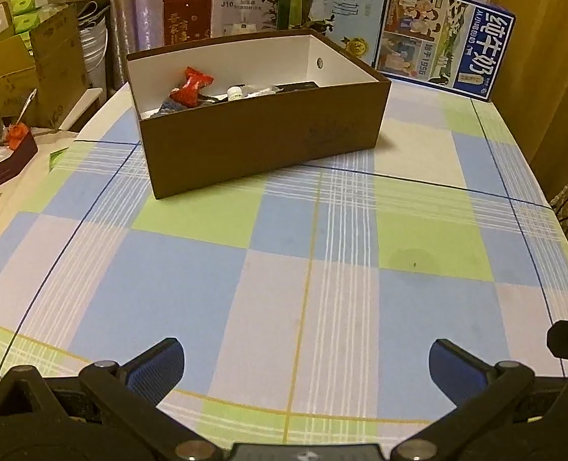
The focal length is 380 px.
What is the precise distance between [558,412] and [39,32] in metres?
1.438

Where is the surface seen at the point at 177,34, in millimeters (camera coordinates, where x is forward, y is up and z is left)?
(712, 422, 232)

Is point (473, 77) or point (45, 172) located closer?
point (473, 77)

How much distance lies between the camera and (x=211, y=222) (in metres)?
0.446

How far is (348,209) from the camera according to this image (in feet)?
1.563

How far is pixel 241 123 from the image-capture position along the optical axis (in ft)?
1.450

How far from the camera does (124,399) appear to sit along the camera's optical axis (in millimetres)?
74

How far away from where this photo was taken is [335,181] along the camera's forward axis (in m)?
0.513

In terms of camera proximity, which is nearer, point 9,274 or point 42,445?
point 42,445

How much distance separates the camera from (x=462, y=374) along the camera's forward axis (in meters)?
0.103

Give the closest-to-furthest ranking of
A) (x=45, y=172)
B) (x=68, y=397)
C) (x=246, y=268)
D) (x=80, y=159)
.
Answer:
(x=68, y=397)
(x=246, y=268)
(x=80, y=159)
(x=45, y=172)

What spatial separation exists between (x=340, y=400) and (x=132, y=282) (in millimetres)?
241

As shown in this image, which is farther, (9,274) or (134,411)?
(9,274)

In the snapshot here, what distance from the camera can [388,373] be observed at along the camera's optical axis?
0.319 m

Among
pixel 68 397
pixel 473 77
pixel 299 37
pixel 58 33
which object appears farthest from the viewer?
pixel 58 33

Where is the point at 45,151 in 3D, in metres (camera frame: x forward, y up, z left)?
(0.998, 0.256, 0.751)

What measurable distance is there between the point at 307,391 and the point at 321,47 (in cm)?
56.8

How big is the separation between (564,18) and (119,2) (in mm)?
1729

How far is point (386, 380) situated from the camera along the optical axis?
314 millimetres

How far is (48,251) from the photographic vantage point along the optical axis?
39.7 cm

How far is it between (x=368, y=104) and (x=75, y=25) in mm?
1352

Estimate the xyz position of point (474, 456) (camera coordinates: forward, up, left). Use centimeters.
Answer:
(5.1, -3.9, -3.3)

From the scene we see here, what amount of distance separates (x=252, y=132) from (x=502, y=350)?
385 mm
